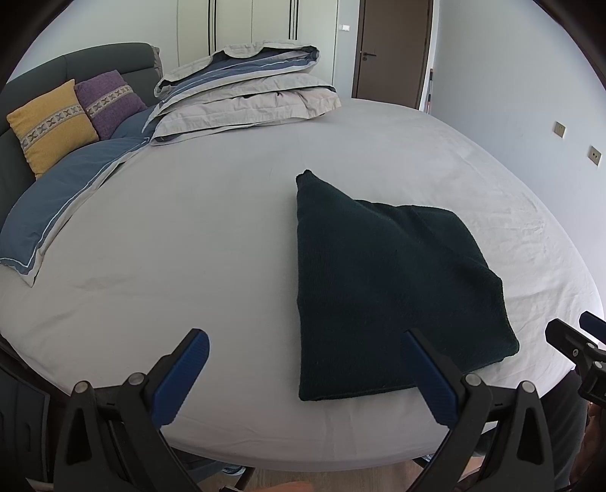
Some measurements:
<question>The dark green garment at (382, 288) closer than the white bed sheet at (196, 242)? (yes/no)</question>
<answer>Yes.</answer>
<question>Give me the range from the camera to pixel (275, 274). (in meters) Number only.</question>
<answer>0.270</answer>
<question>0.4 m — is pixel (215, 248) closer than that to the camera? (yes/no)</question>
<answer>Yes.</answer>
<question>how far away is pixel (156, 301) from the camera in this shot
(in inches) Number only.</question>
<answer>9.4</answer>
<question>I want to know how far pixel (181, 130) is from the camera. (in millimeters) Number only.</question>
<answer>623</answer>
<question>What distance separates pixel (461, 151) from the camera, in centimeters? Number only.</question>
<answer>65.4</answer>
